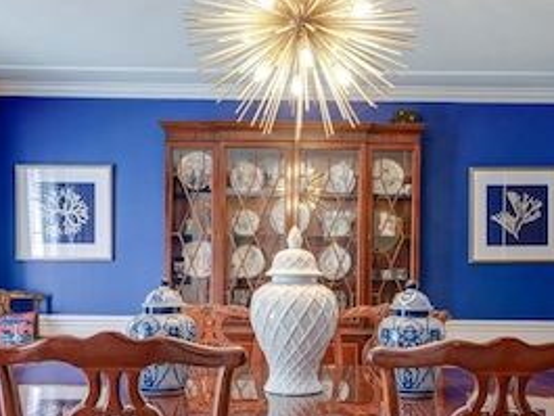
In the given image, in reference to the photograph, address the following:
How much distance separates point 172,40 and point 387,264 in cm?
190

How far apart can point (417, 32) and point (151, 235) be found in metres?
2.19

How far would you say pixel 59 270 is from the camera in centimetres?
473

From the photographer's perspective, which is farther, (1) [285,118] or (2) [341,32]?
(1) [285,118]

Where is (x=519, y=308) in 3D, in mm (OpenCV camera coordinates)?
(1657, 687, 4612)

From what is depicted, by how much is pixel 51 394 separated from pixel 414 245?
2835mm

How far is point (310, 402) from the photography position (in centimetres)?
187

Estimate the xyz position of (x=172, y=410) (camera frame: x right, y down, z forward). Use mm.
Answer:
(-271, 530, 1784)

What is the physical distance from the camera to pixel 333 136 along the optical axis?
4404 mm

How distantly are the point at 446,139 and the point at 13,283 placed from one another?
10.1 ft

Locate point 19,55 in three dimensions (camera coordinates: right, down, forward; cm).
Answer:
(-151, -89, 426)

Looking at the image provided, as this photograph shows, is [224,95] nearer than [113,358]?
No

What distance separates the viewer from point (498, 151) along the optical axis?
4.69 meters

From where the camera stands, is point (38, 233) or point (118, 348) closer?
point (118, 348)

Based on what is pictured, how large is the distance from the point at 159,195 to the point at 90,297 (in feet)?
2.73

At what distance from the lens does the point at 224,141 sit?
14.5ft

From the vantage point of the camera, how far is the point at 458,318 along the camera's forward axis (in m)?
4.61

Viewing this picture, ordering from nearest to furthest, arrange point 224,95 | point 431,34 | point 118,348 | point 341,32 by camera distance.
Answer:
point 118,348
point 341,32
point 431,34
point 224,95

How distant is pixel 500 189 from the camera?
15.3 ft

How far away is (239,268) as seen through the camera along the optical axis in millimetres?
4434

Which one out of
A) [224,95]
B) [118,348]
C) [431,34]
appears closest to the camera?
[118,348]

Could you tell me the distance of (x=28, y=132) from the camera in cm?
481

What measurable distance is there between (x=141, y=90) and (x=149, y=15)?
4.10 feet
